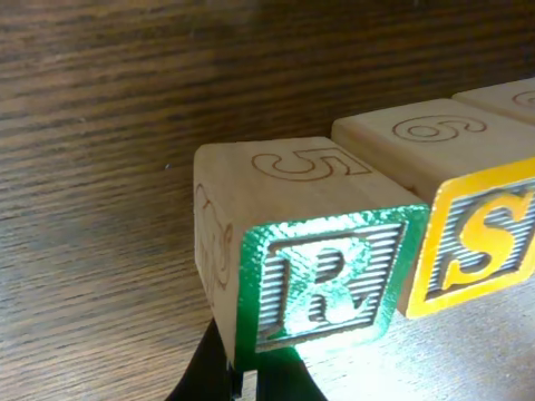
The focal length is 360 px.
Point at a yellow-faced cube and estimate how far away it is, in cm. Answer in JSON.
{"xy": [495, 168], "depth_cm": 5.5}
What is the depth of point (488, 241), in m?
0.063
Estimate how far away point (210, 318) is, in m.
0.096
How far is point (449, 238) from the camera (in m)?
0.060
